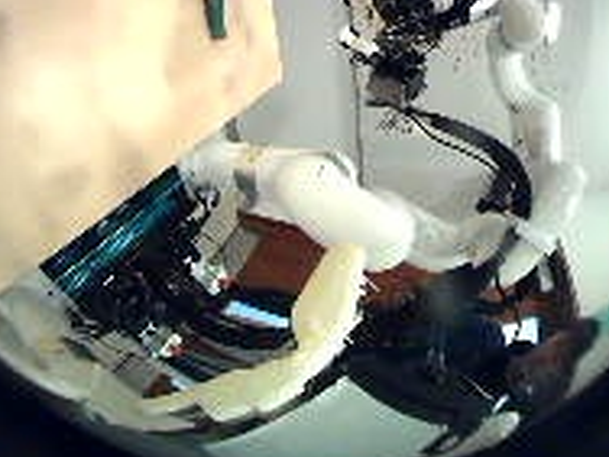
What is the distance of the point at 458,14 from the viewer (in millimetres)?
225

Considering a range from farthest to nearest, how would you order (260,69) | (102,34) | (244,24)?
(260,69), (244,24), (102,34)

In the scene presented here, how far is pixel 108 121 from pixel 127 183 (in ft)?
0.316

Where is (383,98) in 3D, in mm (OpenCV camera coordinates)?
(106, -153, 286)

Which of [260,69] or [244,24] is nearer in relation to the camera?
[244,24]

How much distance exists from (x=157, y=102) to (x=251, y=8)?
34.8cm

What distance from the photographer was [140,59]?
0.259m

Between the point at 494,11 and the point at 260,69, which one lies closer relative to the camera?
the point at 494,11

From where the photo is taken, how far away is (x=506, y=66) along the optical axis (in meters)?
0.322

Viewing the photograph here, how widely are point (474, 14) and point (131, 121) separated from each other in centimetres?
54.5

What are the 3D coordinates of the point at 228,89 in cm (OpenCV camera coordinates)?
(-16.5, -26.9, 45.6)

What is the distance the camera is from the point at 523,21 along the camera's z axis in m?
0.222

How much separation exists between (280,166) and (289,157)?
3.0 centimetres

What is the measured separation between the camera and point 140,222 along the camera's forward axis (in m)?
0.428

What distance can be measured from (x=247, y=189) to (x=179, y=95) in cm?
19.6

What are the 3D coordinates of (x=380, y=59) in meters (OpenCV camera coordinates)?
(0.108, -0.206, 0.270)

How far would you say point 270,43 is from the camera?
539mm

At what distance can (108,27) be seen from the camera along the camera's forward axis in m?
0.193

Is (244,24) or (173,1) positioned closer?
(173,1)

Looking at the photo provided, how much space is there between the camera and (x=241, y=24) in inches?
16.00

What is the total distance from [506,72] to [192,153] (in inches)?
24.57

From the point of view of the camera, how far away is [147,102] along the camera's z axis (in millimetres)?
305

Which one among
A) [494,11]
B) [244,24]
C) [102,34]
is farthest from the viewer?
[244,24]
